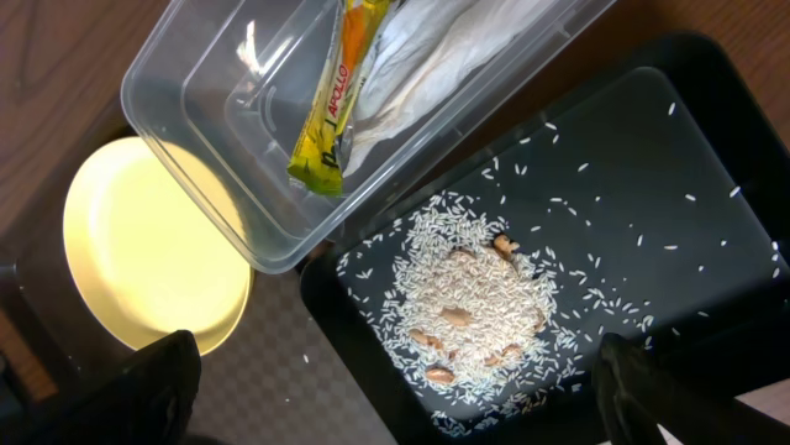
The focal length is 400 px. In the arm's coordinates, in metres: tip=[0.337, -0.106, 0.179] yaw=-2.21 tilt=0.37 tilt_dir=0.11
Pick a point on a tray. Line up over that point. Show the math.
Tray: pixel (659, 148)
Spot straight below the gripper: (461, 230)
Error right in the image ~ 0.113 m
Error up in the image ~ 0.056 m
Image right, in the arm's axes = (cos(yaw), sin(yaw)) = (cos(-2.21), sin(-2.21)) = (-0.597, -0.803)
Image up, in the arm's axes = (-sin(yaw), cos(yaw)) = (0.803, -0.597)
Move = error right * image right + error up * image up = 0.113 * (-0.597, -0.803) + 0.056 * (0.803, -0.597) = (-0.022, -0.124) m
New position = tip + move = (0.337, -0.106) + (-0.022, -0.124) = (0.315, -0.230) m
Length of the move = sqrt((-0.022)**2 + (-0.124)**2) = 0.126 m
Lined up already (within 0.02 m)? 0.126 >= 0.02, so no
